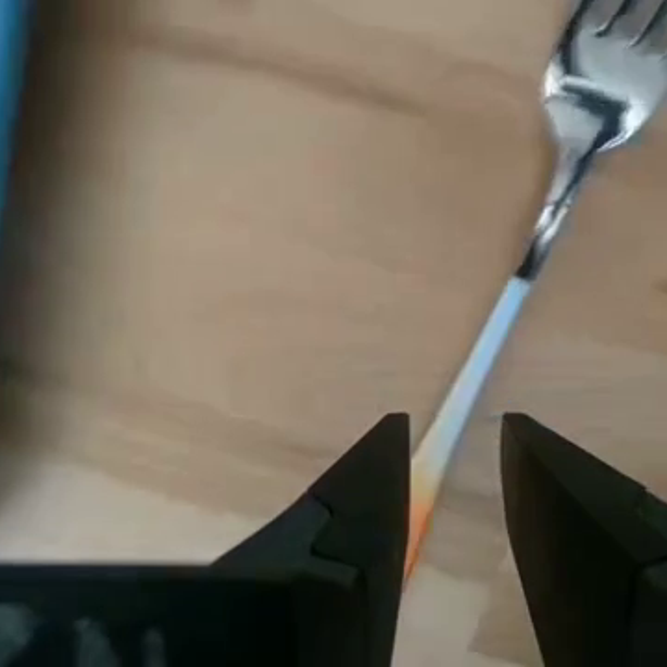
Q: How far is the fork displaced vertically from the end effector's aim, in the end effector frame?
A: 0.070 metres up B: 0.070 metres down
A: A
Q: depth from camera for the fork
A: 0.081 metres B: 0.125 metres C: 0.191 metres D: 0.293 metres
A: B
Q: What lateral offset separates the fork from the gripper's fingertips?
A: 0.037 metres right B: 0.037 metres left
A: A
